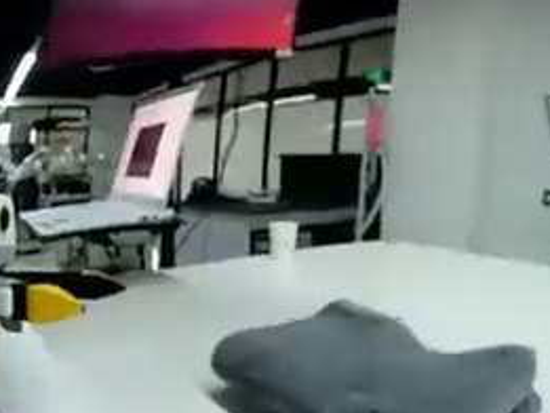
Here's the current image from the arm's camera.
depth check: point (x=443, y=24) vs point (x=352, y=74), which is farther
Point (x=352, y=74)
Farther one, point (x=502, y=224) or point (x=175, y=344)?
Point (x=502, y=224)
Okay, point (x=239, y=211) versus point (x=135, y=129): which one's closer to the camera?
Point (x=135, y=129)
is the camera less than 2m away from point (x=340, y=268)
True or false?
True
